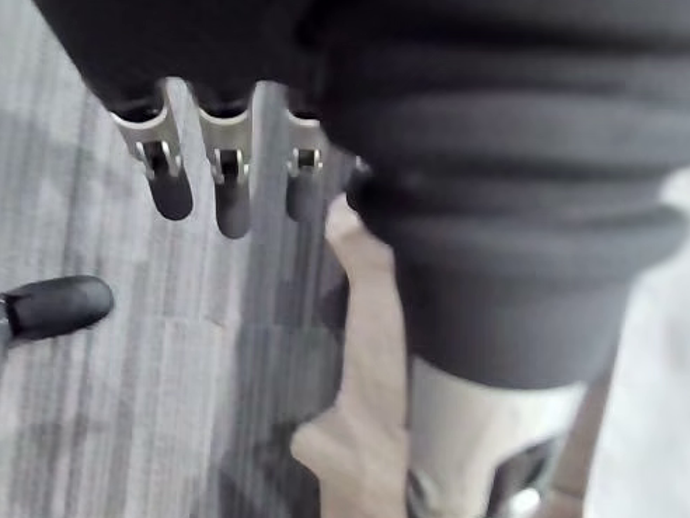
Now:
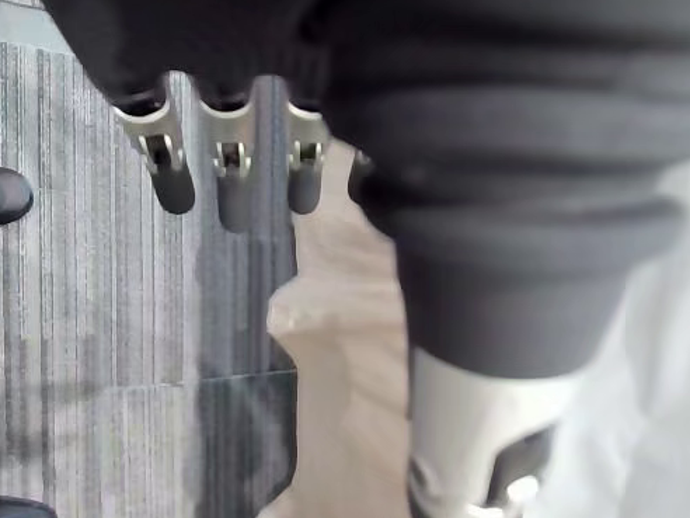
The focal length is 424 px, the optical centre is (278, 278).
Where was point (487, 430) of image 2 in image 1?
on the gripper
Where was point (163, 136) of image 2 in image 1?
on the gripper
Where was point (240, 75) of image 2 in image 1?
on the gripper
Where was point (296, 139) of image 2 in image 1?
on the gripper
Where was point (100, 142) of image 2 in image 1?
hidden
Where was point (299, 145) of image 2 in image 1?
on the gripper
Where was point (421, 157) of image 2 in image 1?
on the gripper
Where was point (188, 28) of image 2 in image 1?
on the gripper
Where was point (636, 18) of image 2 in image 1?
on the gripper
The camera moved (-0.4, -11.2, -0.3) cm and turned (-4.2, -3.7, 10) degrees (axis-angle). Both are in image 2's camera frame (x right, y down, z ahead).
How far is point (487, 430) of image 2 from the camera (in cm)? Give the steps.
Same point in image 1: it moves with the camera, so can't triangulate
Depth ≈ 6.5 cm
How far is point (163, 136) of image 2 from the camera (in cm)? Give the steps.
Same point in image 1: it moves with the camera, so can't triangulate
Depth ≈ 13.9 cm
